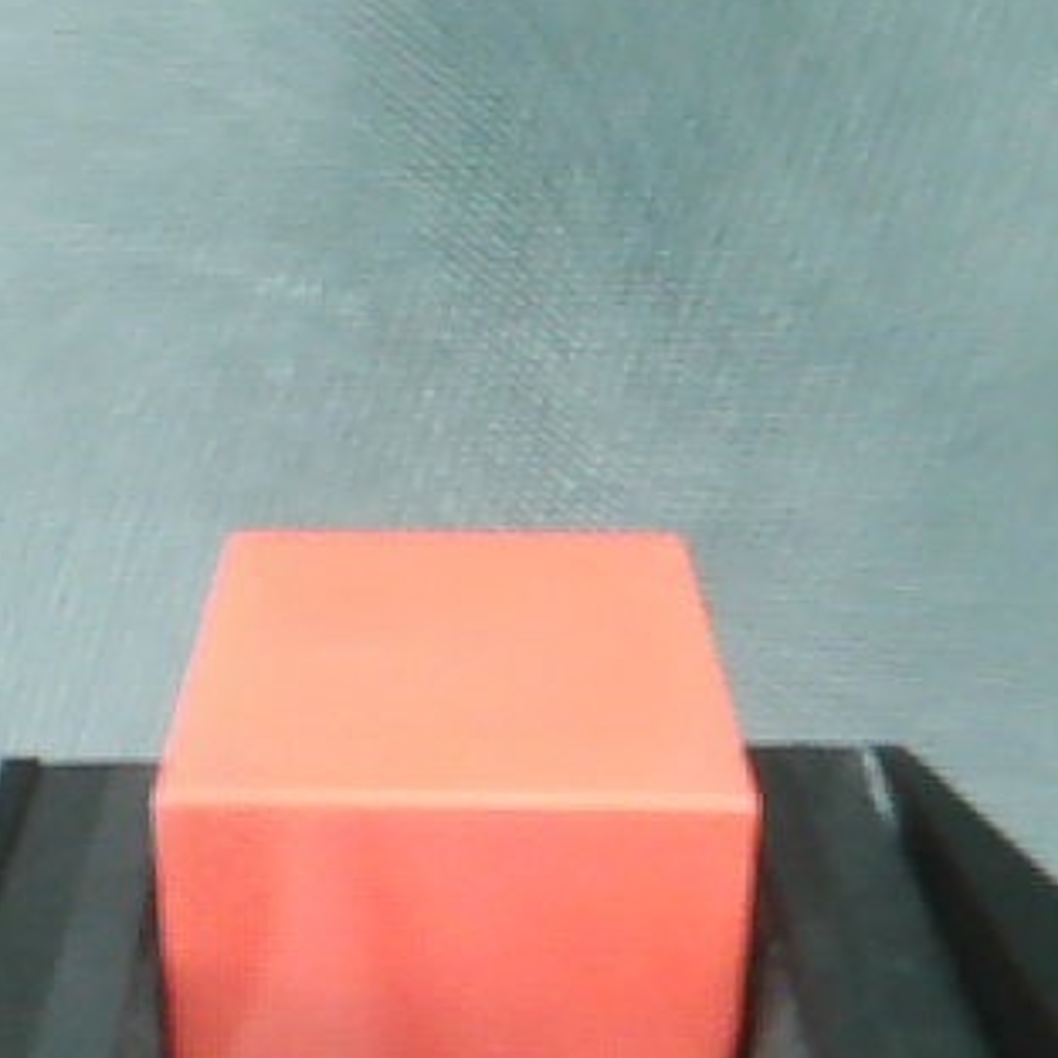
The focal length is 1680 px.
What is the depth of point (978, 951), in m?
0.089
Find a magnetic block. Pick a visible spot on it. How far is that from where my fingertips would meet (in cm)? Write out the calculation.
Where the fingertips would meet: at (433, 831), depth: about 12.0 cm
Magnetic block: at (459, 798), depth: about 9.5 cm
Ahead = object depth - fingertip depth = 9.5 - 12.0 = -2.5 cm
Right of the fingertips: about 0.1 cm
Down from the fingertips: about -0.8 cm
Total distance = sqrt(ahead^2 + right^2 + down^2) = sqrt((-2.5)^2 + 0.1^2 + (-0.8)^2) = 2.6 cm
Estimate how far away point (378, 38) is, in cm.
22.7
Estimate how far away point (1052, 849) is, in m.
0.223
